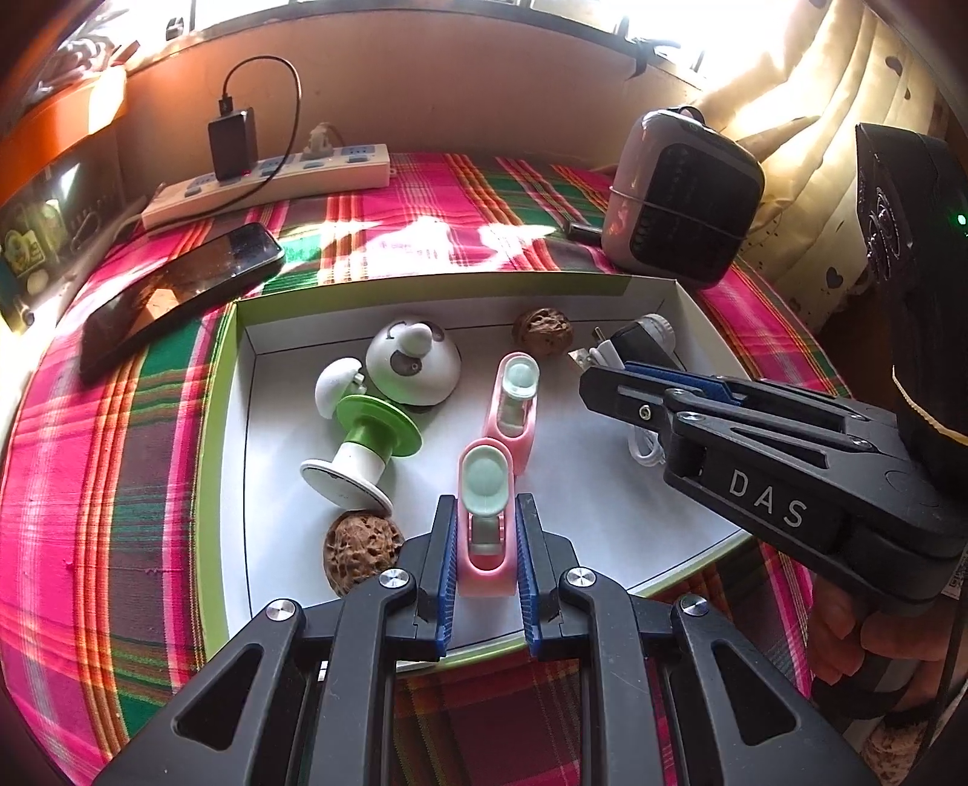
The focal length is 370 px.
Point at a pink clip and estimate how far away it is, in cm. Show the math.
Position in the image: (485, 552)
Endpoints: (457, 516), (514, 516)
Apparent size = 514 − 457 = 57 px
Real size ≈ 1.7 cm
Depth = focal length × real size ÷ apparent size = 370 × 1.7 ÷ 57 = 11.0 cm
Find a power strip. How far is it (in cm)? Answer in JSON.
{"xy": [354, 167], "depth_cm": 26.0}
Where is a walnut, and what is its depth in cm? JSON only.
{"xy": [361, 544], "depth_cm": 9.5}
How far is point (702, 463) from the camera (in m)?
0.078
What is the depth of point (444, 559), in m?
0.086
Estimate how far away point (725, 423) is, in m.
0.076
